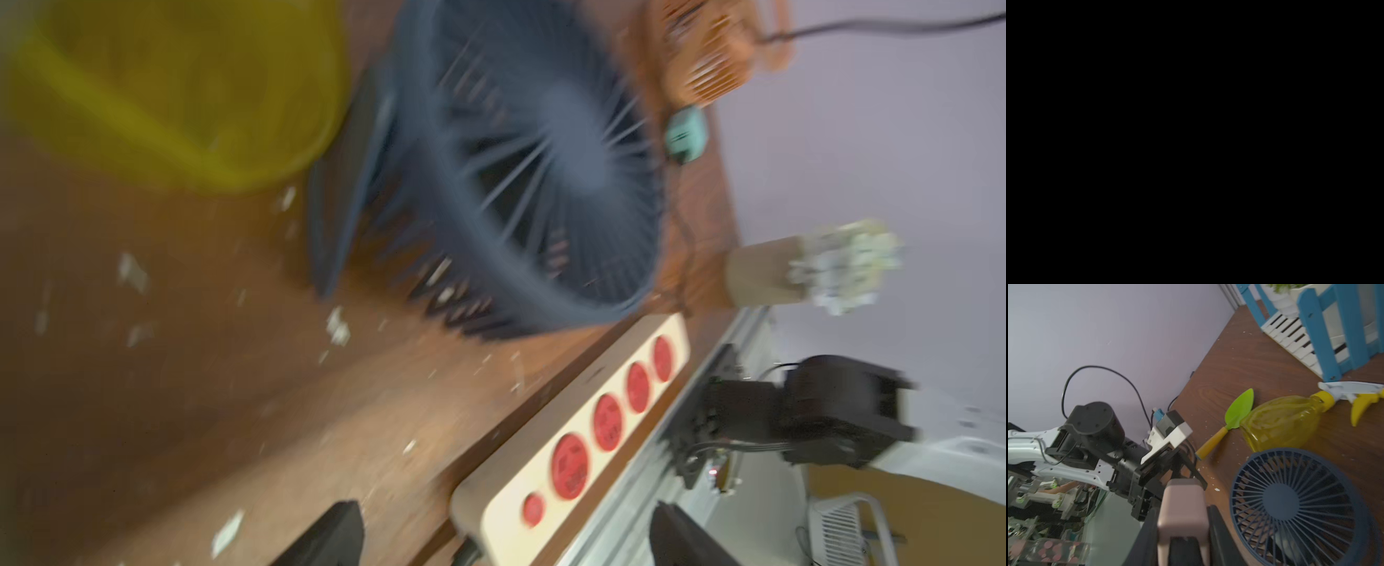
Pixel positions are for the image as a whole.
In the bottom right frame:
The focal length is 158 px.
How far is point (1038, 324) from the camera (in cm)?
48.5
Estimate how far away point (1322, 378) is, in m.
0.285
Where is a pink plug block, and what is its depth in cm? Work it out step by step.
Pixel: (1181, 510)
Edges: (1156, 523), (1208, 521)
Size in pixels = √((1208 - 1156)² + (523 - 521)²) = 52 px
Real size ≈ 2.4 cm
Distance from the camera = focal length × real size / size in pixels = 158 × 2.4 / 52 = 7.3 cm
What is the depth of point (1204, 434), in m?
0.466
